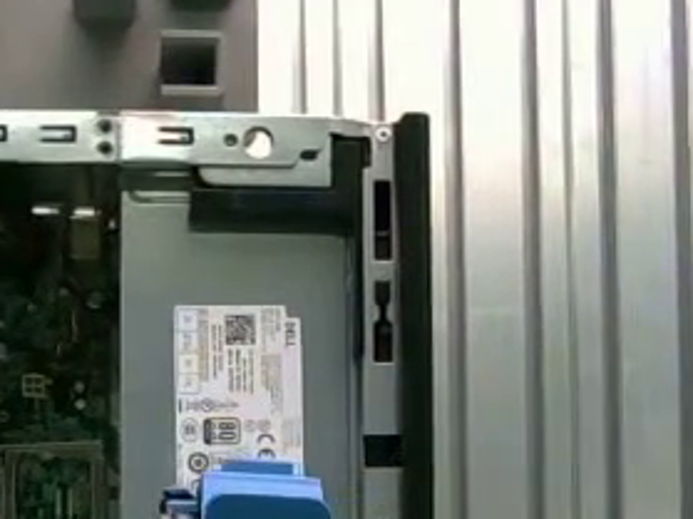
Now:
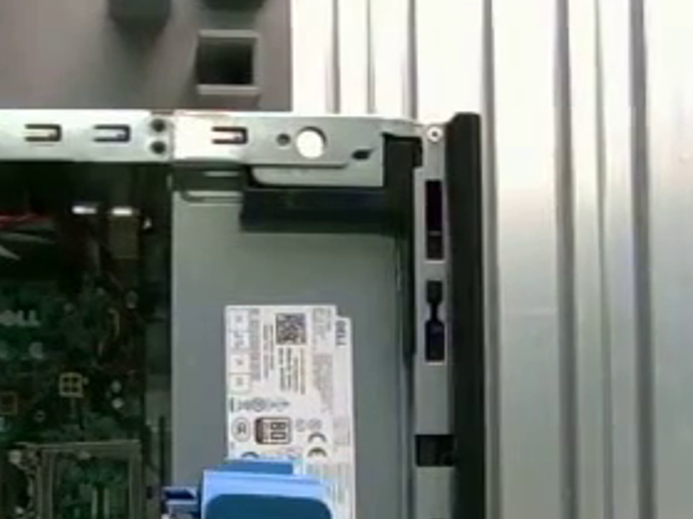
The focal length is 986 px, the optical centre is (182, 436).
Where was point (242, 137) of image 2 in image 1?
[188, 138]
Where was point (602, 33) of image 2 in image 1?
[569, 32]
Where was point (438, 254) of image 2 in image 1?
[386, 255]
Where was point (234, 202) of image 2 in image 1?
[182, 202]
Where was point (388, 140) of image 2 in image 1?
[336, 140]
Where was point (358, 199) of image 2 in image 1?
[307, 200]
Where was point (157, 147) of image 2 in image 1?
[104, 148]
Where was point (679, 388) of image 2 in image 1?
[647, 388]
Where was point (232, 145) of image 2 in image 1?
[178, 145]
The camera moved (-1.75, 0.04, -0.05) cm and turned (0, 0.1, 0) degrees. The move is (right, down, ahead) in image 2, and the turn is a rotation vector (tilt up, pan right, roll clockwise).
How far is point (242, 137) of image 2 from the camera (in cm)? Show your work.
In image 1: (188, 138)
Lens distortion: small
Corrected for the turn = (188, 138) rotated by (0, -0.1, 0) degrees = (186, 138)
Shift in x = 186 - 242 = -56 px
Pixels from centre = 186 - 182 = 4 px
Depth = (focal length * move right - pixels from centre * move ahead) / shift = (986 * (-1.75) - 4 * (-0.05)) / (-56) = (-1725.5 - (-0.2)) / (-56) = -1725.3 / (-56) = 30.8 cm
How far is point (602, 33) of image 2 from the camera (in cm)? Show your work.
In image 1: (569, 32)
Lens distortion: small
Corrected for the turn = (569, 32) rotated by (0, -0.1, 0) degrees = (567, 32)
Shift in x = 567 - 602 = -35 px
Pixels from centre = 567 - 182 = 385 px
Depth = (focal length * move right - pixels from centre * move ahead) / shift = (986 * (-1.75) - 385 * (-0.05)) / (-35) = (-1725.5 - (-19.25)) / (-35) = -1706.25 / (-35) = 48.8 cm
